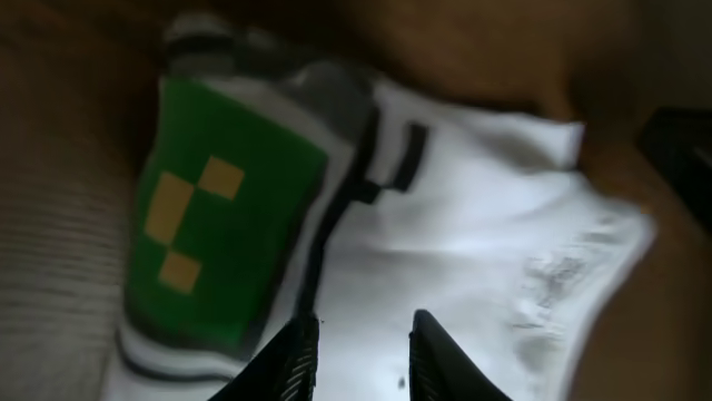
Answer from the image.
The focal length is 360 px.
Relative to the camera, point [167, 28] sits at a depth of 11.8 cm.
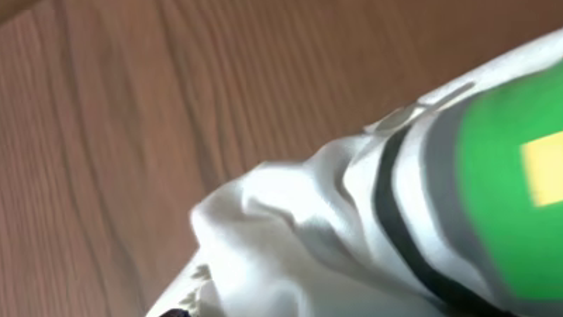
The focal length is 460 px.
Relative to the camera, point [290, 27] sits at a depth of 23.5 cm.
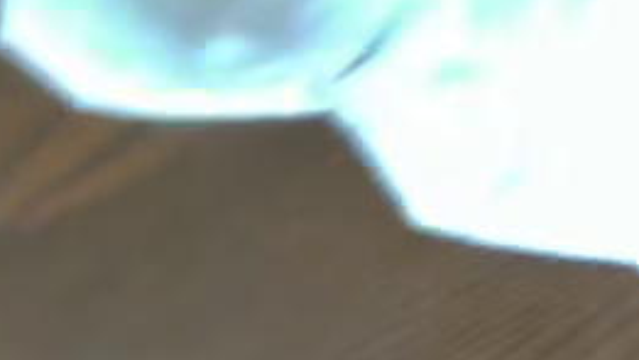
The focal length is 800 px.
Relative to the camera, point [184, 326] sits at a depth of 30.6 cm.
